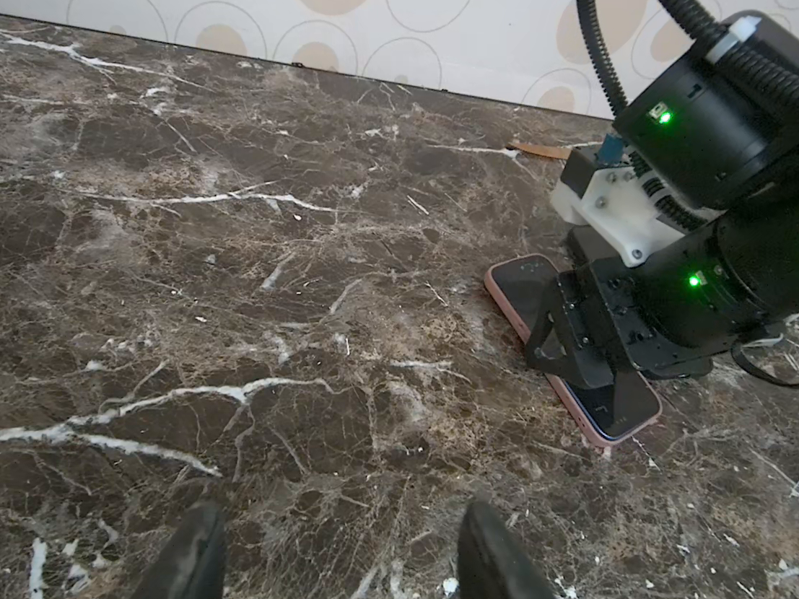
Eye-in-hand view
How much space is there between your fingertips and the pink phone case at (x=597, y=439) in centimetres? 30.6 cm
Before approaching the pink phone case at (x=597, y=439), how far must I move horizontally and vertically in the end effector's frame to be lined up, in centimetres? right: 18.1 cm, down: 16.6 cm
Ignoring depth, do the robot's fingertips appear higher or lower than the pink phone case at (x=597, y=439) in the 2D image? lower
